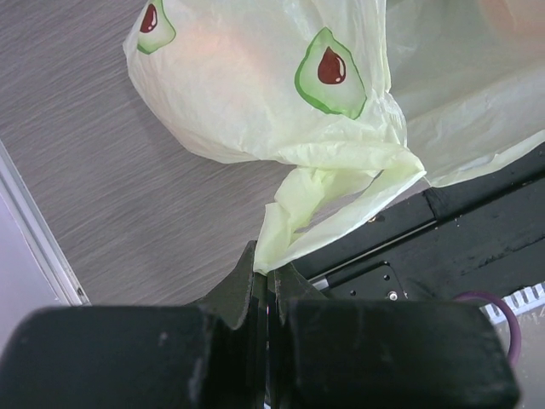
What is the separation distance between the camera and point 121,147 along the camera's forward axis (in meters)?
0.372

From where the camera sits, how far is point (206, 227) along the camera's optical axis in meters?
0.375

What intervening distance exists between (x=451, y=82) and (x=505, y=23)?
68 mm

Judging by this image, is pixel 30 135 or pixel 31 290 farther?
pixel 31 290

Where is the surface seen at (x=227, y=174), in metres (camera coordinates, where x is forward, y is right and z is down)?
(0.368, -0.050, -0.035)

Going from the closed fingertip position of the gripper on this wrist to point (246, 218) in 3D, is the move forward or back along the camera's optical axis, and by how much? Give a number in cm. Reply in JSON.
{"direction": "forward", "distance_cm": 22.2}

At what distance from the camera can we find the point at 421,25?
338 mm

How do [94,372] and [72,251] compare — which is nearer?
[94,372]

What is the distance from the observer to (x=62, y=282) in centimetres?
41.3

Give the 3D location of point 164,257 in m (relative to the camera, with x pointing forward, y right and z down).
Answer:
(0.382, -0.124, 0.059)

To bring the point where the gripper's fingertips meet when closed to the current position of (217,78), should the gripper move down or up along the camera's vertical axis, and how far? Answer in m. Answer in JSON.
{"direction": "up", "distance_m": 0.103}

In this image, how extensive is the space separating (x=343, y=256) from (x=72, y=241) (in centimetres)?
31.5

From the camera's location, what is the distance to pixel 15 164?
0.382m

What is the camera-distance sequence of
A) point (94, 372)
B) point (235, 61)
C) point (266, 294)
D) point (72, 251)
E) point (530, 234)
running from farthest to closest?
point (72, 251)
point (530, 234)
point (235, 61)
point (266, 294)
point (94, 372)

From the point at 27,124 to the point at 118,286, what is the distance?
0.695 feet

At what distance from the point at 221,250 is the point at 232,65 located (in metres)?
0.216

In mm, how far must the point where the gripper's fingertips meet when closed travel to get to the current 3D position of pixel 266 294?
59

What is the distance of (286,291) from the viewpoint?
8.8cm

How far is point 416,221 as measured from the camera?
1.225 ft

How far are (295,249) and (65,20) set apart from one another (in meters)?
0.399

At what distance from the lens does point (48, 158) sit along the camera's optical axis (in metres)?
0.379

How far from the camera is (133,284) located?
15.26 inches

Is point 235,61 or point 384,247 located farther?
point 384,247

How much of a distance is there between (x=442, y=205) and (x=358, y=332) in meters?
0.382

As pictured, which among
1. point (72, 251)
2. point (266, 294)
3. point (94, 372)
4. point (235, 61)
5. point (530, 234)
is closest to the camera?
point (94, 372)

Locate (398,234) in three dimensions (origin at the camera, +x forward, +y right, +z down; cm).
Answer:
(37.7, 14.1, 3.2)

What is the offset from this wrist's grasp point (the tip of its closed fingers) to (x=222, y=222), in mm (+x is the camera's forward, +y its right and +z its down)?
(224, -53, 0)
